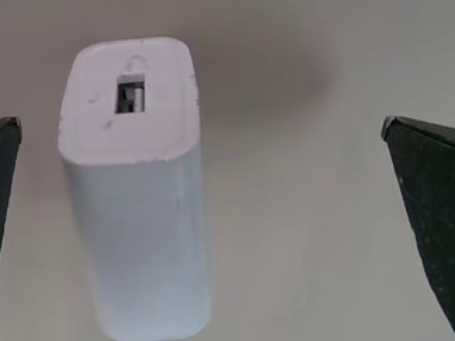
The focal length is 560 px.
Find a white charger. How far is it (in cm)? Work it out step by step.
Position in the image: (132, 192)
Endpoints: (69, 194), (202, 186)
Span in pixels = √((202 − 69)² + (194 − 186)²) = 133 px
Real span ≈ 2.3 cm
Depth = focal length × real span ÷ span in pixels = 560 × 2.3 ÷ 133 = 9.7 cm
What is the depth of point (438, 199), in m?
0.085
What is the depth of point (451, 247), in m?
0.081
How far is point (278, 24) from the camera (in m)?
0.116
